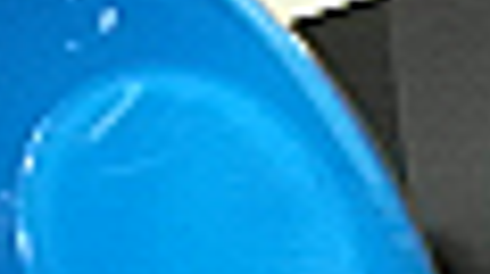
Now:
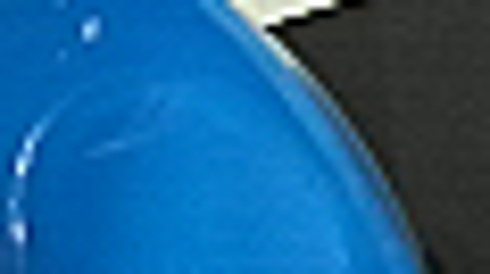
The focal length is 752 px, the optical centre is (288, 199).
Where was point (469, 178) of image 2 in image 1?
[477, 179]
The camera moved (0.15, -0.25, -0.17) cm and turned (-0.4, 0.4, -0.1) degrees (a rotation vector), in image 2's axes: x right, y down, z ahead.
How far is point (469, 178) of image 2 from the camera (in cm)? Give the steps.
Same point in image 1: (477, 179)
Lens distortion: small
With the camera's turn undone = (477, 179) rotated by (0.4, -0.4, 0.1) degrees = (472, 174)
Disparity in y = 174 - 178 = -4 px, too small to triangulate
Estimated depth ≈ 43.4 cm
